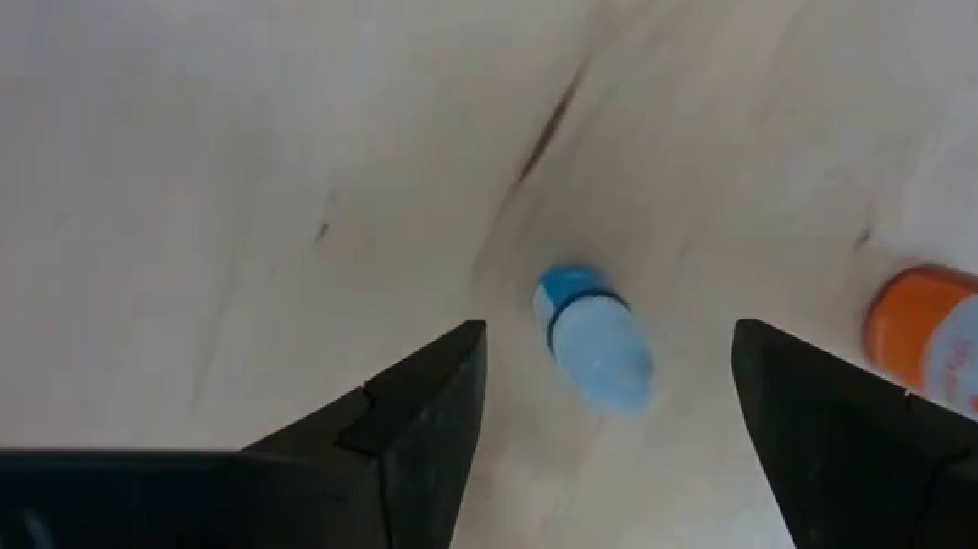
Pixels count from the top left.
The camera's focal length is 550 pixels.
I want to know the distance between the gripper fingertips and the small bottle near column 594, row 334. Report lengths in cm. 0.4 cm
